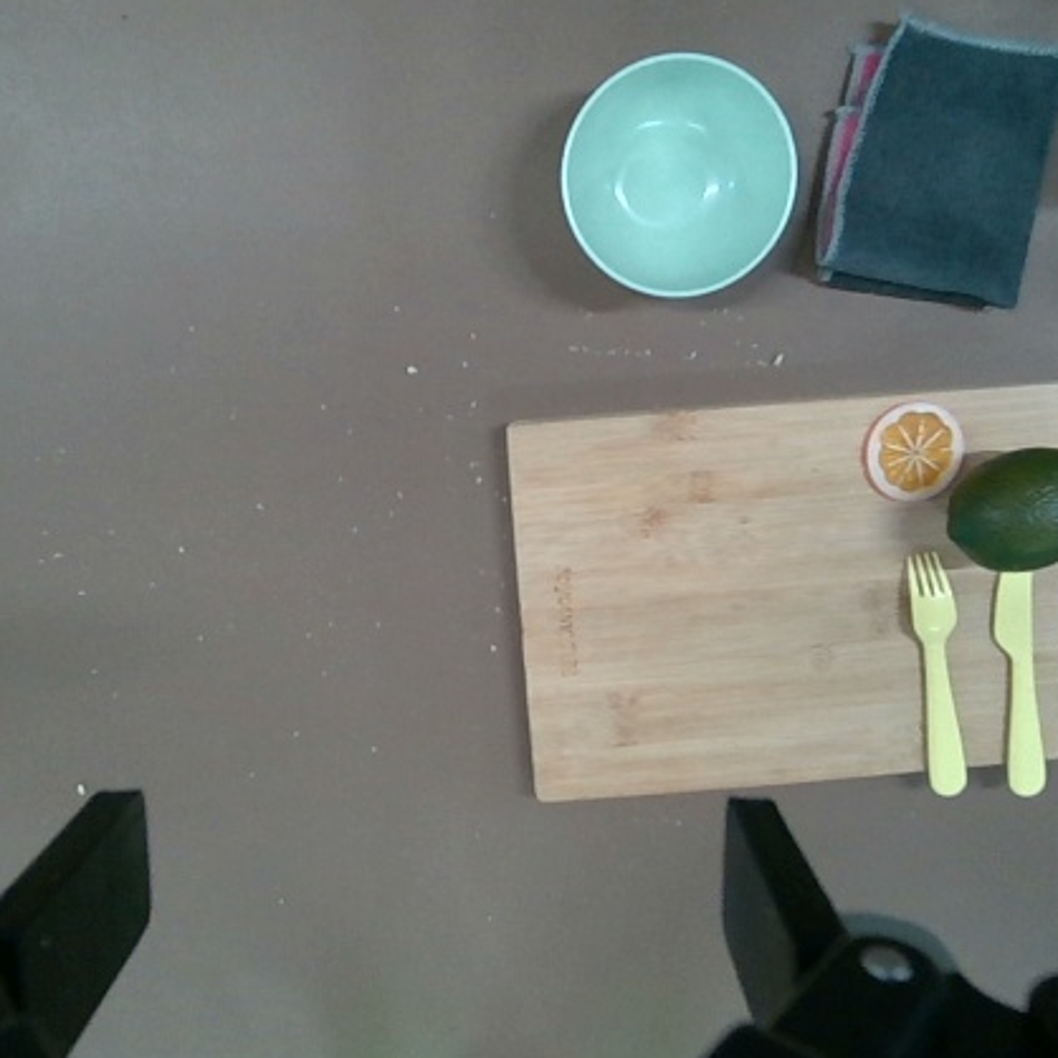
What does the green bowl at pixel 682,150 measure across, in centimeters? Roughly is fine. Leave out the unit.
12
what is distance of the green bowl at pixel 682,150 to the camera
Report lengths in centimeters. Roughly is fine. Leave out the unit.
53
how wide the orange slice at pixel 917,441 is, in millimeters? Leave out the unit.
57
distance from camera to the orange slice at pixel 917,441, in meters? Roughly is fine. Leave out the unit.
0.56
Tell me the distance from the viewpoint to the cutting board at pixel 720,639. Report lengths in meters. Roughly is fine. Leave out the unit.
0.58
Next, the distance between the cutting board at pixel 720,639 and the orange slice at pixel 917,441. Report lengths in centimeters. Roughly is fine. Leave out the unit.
16
